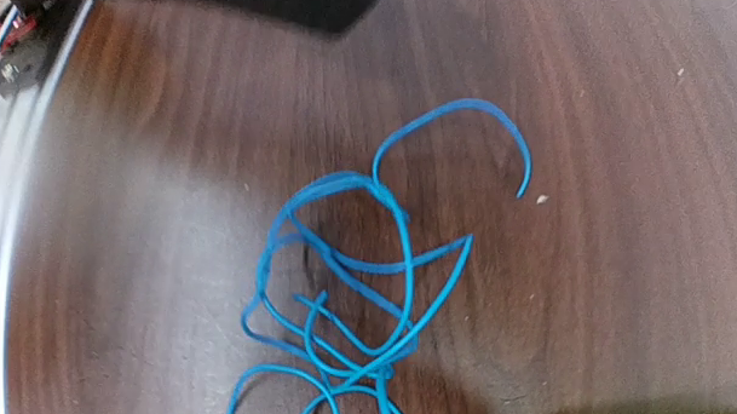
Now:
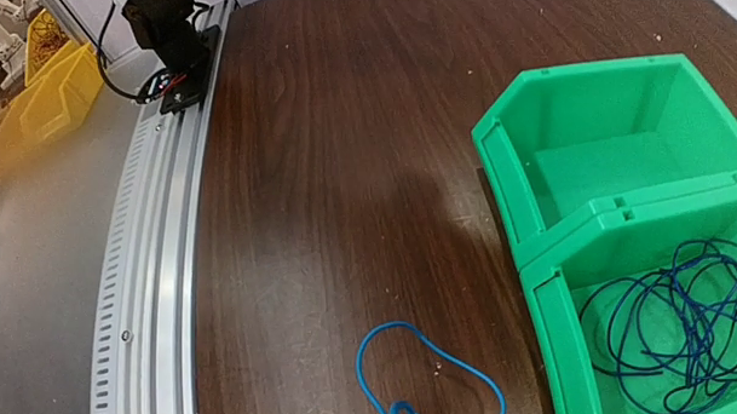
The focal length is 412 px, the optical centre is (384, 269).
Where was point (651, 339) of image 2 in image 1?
out of view
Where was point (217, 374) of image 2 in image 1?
out of view
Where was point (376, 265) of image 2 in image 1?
out of view
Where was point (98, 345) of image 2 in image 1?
out of view
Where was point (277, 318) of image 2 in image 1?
out of view
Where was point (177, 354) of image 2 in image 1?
out of view
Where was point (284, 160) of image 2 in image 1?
[125, 319]
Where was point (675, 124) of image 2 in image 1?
out of view
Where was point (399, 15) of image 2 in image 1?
out of view
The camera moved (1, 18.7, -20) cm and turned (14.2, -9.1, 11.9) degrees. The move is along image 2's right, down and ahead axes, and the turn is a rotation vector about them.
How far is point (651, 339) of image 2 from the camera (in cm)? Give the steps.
Same point in image 1: out of view, so can't triangulate
Estimated depth ~ 22.5 cm
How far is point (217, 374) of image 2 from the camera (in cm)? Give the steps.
Same point in image 1: out of view, so can't triangulate
Estimated depth ~ 28.7 cm
